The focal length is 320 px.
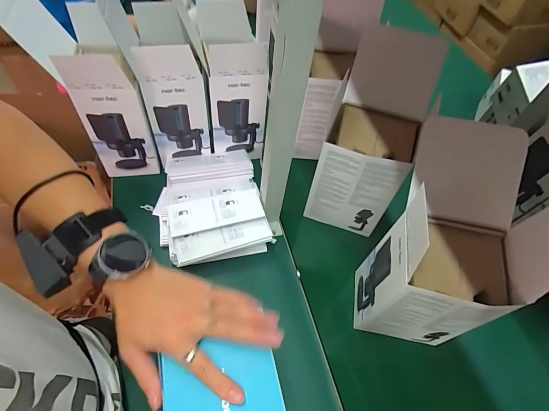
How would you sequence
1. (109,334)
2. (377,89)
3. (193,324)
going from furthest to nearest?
1. (377,89)
2. (109,334)
3. (193,324)

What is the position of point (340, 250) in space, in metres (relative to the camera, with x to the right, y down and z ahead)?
(0.148, 0.102, 0.731)

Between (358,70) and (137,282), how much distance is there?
589mm

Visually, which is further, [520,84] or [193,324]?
[520,84]

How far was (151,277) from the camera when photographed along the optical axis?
0.331 m

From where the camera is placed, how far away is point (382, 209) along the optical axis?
627mm

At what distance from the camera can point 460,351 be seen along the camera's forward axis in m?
0.692

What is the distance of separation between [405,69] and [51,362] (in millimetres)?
726

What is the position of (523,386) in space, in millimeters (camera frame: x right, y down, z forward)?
(485, 354, 645)

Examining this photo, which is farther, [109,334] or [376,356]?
[376,356]

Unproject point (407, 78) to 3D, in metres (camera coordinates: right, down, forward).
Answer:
(0.267, -0.256, 0.661)

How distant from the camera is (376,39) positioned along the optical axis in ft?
2.002

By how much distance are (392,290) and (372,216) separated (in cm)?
22.0

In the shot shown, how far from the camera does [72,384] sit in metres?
0.334

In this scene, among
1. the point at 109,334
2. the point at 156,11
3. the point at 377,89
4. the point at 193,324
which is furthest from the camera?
the point at 377,89

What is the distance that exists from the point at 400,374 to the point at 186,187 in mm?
611

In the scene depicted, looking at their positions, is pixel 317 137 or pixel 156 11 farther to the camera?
pixel 317 137

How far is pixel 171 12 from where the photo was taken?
1.846 feet

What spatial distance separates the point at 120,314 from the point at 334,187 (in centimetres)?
42.6

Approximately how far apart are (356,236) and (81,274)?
2.522 ft

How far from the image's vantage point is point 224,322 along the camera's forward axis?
1.062 ft

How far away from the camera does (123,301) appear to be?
12.35 inches

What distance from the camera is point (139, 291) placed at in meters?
0.318
